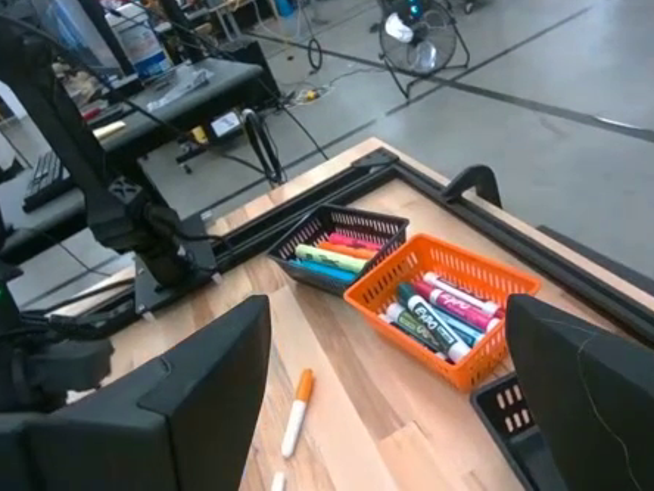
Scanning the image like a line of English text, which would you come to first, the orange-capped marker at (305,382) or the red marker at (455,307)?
The orange-capped marker.
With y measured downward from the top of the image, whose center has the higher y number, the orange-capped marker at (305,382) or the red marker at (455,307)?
The orange-capped marker.
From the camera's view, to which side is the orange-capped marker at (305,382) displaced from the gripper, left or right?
Left.
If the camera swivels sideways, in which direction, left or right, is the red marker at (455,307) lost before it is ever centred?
Left.
